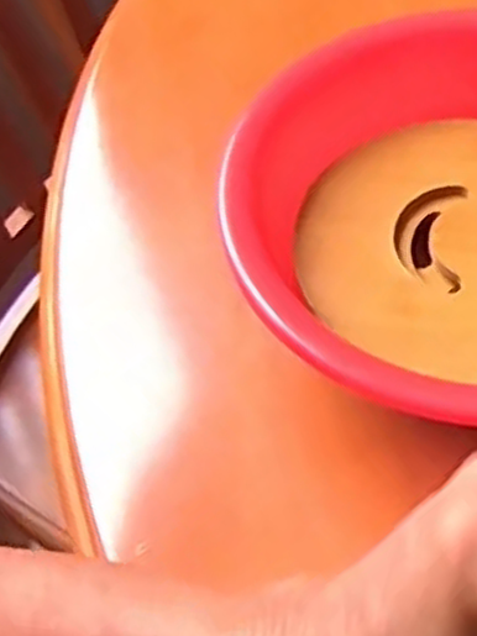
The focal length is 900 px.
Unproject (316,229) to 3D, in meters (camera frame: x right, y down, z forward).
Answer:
(0.037, -0.042, 0.418)

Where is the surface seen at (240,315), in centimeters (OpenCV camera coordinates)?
(0.2, -0.2, 44.0)

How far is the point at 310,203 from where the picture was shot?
16.93 inches

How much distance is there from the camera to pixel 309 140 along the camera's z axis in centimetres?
44.0

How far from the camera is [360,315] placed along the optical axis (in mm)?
388

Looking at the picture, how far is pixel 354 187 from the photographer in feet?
1.425

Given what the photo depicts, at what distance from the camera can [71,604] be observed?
29.6 centimetres

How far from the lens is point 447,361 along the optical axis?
372 millimetres

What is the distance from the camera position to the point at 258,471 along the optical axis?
0.410 meters

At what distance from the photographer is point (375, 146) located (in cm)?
45.0

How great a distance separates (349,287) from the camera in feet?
1.307
